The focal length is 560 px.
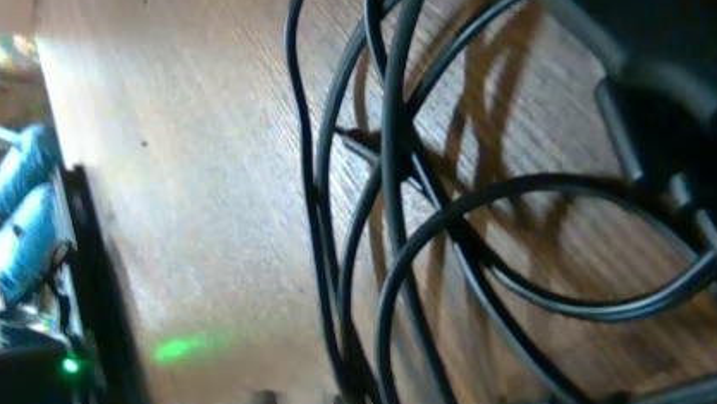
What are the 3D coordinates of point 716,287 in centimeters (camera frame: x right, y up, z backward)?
(5.3, -1.3, -8.8)

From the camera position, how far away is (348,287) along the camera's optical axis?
0.515ft

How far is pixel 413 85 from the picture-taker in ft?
0.45

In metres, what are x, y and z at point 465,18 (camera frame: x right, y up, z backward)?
(0.023, 0.040, -0.126)

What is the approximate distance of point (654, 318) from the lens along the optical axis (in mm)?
96

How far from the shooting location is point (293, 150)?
0.609 ft

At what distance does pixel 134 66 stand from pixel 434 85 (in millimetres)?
258

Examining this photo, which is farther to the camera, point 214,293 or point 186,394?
point 186,394

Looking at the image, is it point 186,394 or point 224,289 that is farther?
point 186,394

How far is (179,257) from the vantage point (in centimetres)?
28.0

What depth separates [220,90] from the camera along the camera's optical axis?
23.0 cm

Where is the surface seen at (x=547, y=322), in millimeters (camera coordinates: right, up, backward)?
(37, -24, -111)

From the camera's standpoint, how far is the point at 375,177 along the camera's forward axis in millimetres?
147

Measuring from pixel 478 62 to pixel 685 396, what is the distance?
0.240 feet

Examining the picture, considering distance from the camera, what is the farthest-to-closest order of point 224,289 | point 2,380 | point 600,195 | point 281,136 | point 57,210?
point 57,210, point 2,380, point 224,289, point 281,136, point 600,195

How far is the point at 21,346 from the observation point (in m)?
0.35

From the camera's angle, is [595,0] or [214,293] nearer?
[595,0]

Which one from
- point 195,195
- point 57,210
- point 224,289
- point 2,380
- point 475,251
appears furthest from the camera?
point 57,210

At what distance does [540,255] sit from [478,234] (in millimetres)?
15

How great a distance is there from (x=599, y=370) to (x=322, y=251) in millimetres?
83

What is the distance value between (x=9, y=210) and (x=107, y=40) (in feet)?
4.72

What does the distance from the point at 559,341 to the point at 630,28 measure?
60 mm

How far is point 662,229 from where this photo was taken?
0.305ft
